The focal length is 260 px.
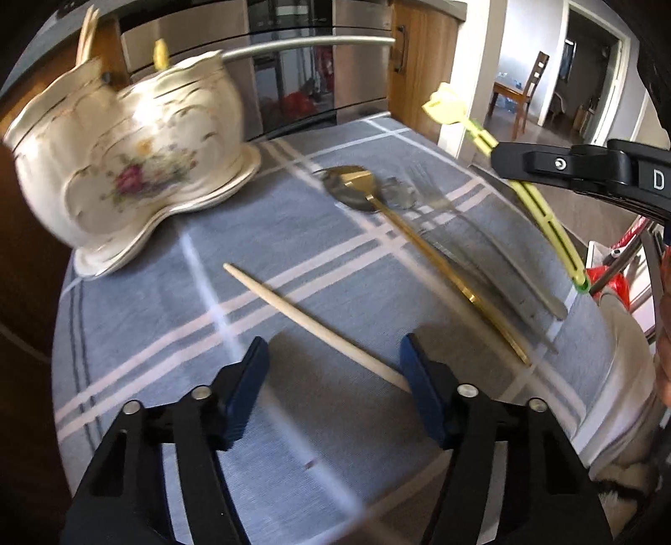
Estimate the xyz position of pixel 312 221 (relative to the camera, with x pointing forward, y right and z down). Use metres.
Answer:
(0.175, -0.016, -0.038)

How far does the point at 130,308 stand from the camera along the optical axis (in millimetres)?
134

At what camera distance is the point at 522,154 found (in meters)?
0.086

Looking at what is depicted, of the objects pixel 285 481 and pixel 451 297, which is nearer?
pixel 285 481

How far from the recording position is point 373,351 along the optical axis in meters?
0.123

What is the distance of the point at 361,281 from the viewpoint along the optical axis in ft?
0.483

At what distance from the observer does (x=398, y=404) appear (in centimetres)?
10.8

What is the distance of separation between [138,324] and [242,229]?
0.098 metres

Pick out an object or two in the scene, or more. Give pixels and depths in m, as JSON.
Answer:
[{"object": "wooden chopstick", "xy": [308, 321], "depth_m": 0.133}, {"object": "small silver spoon", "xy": [398, 195], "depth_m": 0.188}, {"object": "gold spoon", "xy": [402, 226], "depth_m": 0.169}, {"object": "cream floral two-pot holder", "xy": [129, 169], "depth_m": 0.109}, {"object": "grey plaid cloth", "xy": [293, 419], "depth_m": 0.104}, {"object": "yellow-green utensil", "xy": [541, 222], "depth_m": 0.093}]

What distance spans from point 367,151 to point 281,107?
12.08 inches

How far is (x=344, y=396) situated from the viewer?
111 mm

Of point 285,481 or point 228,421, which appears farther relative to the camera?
point 285,481

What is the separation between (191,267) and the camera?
153 millimetres

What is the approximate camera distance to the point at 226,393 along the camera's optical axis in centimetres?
7.4

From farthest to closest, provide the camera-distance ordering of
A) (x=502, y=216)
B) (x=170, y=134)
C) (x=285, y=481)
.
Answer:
(x=502, y=216), (x=170, y=134), (x=285, y=481)

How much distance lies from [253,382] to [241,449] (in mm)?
40

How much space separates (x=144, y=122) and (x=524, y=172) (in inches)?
7.94

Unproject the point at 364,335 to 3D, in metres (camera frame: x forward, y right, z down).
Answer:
(0.129, 0.015, 0.030)
